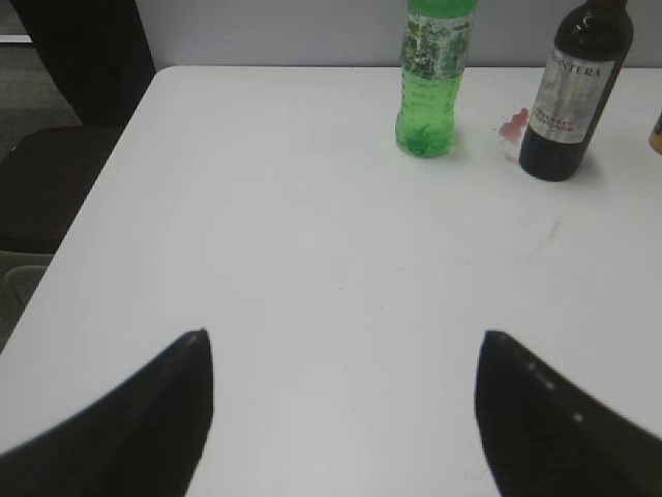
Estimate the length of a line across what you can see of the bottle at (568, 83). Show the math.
Physical size ~ 5.5 cm
Opposite edges: (544, 73), (606, 99)
Size in the image = sqrt((606 - 544)**2 + (99 - 73)**2) = 67 px
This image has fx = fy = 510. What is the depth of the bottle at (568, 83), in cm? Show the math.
Depth = focal length * physical size / size in the image = 510 * 5.5 / 67 = 41.9 cm
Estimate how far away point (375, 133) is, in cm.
56.1
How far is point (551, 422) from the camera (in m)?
0.084
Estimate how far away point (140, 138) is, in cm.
56.6
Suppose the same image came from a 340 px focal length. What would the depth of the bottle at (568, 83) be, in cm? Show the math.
Depth = focal length * physical size / size in the image = 340 * 5.5 / 67 = 27.9 cm
